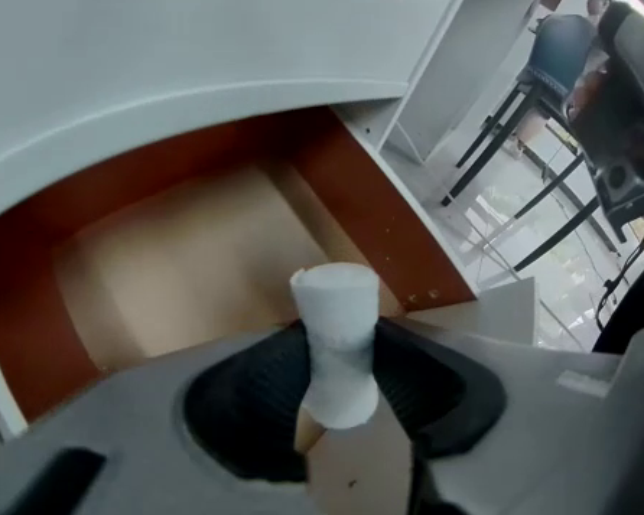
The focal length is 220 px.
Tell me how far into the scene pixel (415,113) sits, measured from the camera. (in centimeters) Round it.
55 cm.
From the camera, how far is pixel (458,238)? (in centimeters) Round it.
55 cm.
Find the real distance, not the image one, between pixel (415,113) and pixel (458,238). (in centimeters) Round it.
41 cm.
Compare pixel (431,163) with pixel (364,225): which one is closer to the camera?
Pixel (364,225).
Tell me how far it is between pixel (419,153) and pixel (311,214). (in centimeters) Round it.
58 cm.
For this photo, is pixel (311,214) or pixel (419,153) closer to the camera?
Pixel (311,214).
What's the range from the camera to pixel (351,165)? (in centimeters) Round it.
20 cm.
